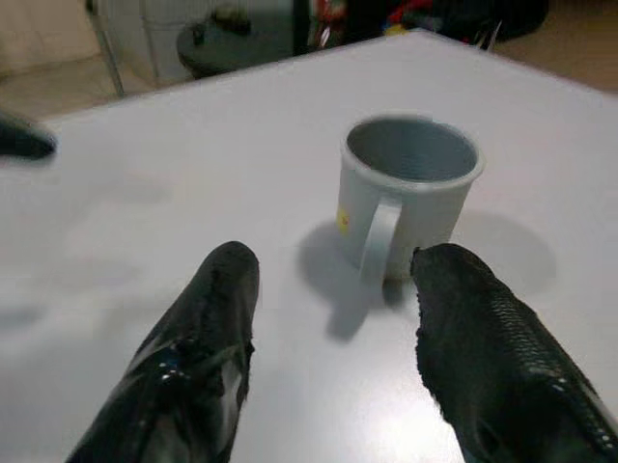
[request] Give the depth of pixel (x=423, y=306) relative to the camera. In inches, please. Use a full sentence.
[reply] Pixel (x=423, y=306) sits 3.6 inches from the camera.
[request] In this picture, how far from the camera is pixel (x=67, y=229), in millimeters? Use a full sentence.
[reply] The estimated depth of pixel (x=67, y=229) from the camera is 286 millimeters.
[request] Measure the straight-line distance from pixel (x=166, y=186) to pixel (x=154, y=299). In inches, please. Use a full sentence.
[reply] The 3D distance between pixel (x=166, y=186) and pixel (x=154, y=299) comes to 4.6 inches.
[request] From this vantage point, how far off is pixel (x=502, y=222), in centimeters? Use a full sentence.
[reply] The estimated depth of pixel (x=502, y=222) from the camera is 29.7 centimeters.
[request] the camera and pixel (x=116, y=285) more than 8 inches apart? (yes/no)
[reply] Yes.
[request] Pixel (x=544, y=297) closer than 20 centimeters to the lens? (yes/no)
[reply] No.
